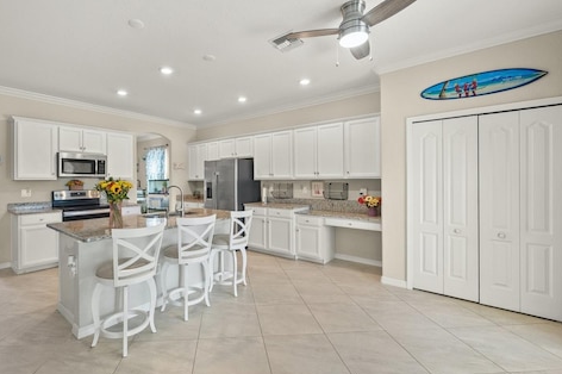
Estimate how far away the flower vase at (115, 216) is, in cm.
285.7
